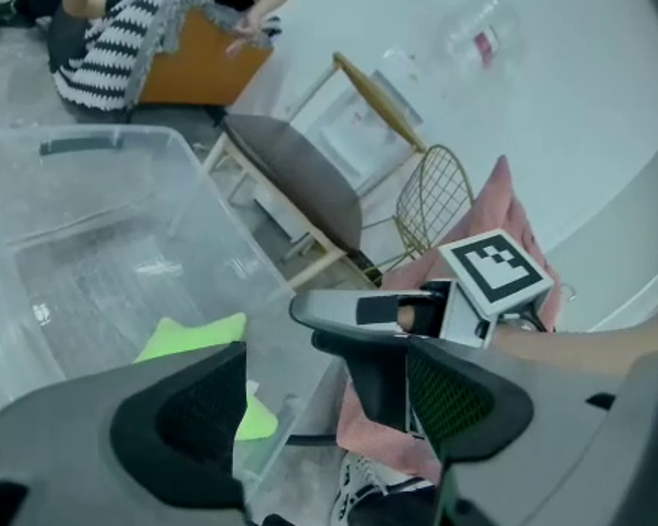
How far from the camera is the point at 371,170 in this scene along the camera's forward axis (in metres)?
0.781

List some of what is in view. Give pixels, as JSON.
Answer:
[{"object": "green pillow", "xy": [193, 338]}]

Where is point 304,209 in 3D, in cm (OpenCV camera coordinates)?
(-4.8, -10.3, 42.9)

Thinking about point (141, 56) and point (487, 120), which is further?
point (487, 120)

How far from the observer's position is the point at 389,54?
570 mm

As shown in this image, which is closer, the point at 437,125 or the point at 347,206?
the point at 347,206

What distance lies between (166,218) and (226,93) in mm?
768

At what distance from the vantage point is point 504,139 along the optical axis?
0.826 metres

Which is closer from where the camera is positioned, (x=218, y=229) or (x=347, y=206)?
(x=218, y=229)

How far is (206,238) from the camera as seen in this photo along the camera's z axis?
1.546 ft

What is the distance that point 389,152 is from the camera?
74.9cm

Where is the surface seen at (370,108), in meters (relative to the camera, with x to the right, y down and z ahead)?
(0.153, -0.545, 0.692)

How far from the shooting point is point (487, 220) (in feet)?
1.490

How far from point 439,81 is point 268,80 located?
79.2cm

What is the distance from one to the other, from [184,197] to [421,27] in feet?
3.421

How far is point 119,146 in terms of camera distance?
318mm

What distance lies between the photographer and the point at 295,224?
38.68 inches

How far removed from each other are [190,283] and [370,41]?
1.163m
